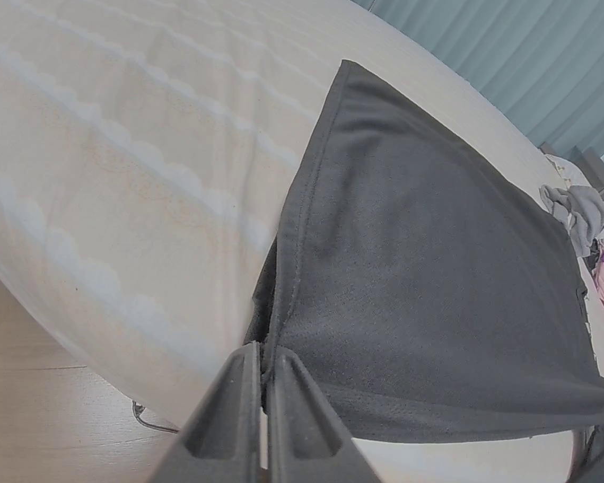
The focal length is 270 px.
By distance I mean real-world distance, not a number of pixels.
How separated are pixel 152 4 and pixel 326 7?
59.0cm

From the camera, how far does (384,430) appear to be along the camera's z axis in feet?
0.435

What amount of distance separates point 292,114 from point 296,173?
77 mm

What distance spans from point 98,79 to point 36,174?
99 millimetres

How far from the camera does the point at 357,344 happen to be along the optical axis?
14.4 cm

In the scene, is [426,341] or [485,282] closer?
[426,341]

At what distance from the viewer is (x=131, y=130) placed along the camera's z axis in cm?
15.0

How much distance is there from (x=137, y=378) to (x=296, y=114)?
241 millimetres

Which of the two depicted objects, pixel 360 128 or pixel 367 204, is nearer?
pixel 367 204

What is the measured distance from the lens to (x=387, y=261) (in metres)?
0.188

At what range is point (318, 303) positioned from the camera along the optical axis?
0.146 metres

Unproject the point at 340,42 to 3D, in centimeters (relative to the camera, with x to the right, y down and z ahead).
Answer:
(8.4, -37.3, 44.3)

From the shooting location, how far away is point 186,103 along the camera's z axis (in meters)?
0.184

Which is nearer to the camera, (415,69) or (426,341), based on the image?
(426,341)

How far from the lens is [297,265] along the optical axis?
151mm

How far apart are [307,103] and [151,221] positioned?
204mm

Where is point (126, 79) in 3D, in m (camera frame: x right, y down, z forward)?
(-0.137, -0.128, 0.167)

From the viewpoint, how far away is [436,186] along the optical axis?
0.952ft

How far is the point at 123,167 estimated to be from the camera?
13.7 centimetres

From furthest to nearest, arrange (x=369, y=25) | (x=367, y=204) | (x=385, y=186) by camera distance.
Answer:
1. (x=369, y=25)
2. (x=385, y=186)
3. (x=367, y=204)

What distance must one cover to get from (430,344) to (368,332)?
0.052 m

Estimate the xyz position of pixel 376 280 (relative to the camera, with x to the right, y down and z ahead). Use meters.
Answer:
(0.047, 0.025, 0.174)

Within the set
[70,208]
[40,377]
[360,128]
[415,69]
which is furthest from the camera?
[415,69]
